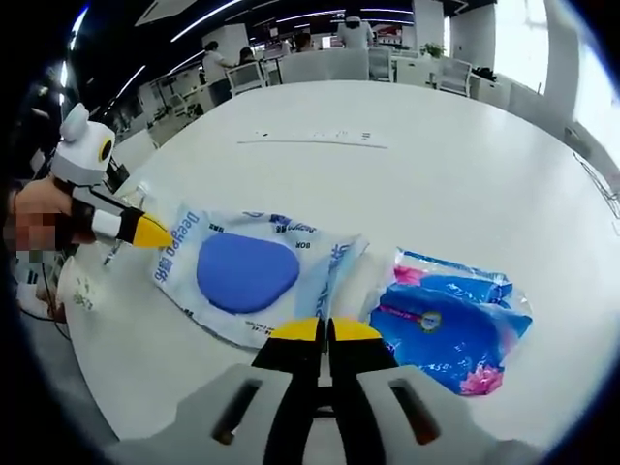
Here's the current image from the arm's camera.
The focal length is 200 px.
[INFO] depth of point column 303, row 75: 81.2cm
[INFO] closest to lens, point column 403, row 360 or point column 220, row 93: point column 403, row 360
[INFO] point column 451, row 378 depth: 9.0cm
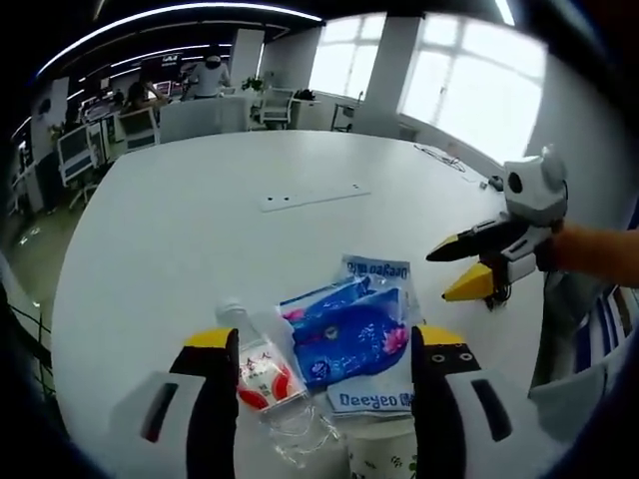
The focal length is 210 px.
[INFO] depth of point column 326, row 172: 55.7cm
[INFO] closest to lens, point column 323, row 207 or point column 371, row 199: point column 323, row 207
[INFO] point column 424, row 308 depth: 26.7cm
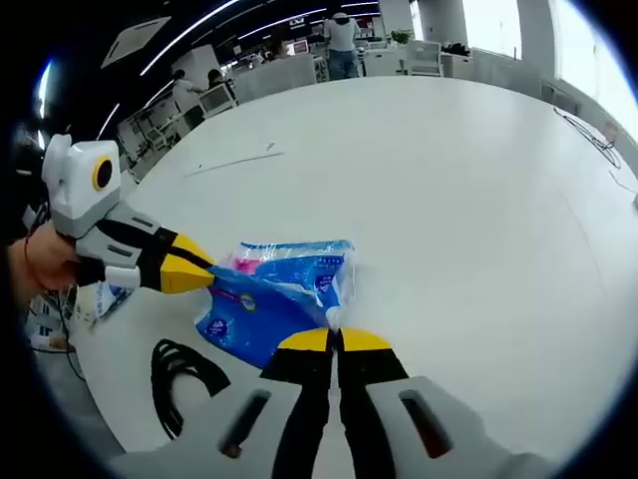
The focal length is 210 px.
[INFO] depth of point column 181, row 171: 43.7cm
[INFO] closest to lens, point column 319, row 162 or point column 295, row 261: point column 295, row 261
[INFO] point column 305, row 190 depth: 24.7cm
